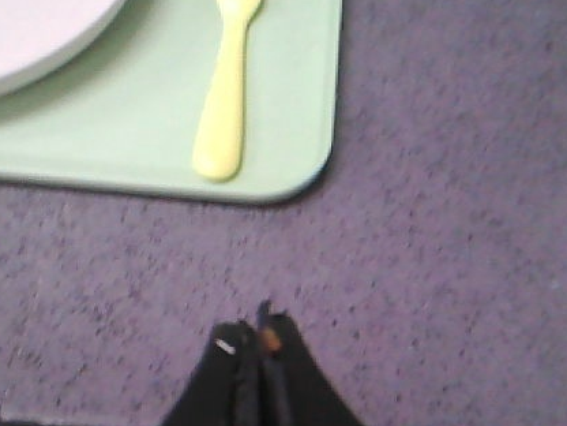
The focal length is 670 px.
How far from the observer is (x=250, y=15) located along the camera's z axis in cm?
37.4

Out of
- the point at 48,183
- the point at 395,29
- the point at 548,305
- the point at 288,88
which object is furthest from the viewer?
the point at 395,29

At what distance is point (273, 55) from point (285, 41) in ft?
0.041

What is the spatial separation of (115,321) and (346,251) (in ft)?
0.341

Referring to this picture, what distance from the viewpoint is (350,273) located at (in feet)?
0.961

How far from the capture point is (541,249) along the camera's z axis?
0.303 meters

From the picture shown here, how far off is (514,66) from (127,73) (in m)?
0.205

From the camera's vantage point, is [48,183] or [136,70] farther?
[136,70]

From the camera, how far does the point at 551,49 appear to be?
1.212ft

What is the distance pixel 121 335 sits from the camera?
27.4 centimetres

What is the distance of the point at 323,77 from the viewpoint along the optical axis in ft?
1.149

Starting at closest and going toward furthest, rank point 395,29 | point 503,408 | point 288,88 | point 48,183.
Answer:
point 503,408, point 48,183, point 288,88, point 395,29

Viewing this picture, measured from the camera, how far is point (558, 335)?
0.925 feet

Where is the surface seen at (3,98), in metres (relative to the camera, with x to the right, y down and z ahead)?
(-0.144, -0.059, 0.337)

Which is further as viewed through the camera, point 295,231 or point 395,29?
point 395,29

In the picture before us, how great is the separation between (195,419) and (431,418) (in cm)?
19.8

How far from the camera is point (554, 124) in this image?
0.341m

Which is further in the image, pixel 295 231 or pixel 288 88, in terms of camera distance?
pixel 288 88

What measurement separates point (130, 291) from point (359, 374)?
0.330 feet

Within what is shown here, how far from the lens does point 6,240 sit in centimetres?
29.5

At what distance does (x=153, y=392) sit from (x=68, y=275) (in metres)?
0.065

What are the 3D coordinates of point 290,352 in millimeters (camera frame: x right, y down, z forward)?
(1, 20, 99)

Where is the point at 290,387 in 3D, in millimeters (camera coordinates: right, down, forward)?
(1, 23, 90)
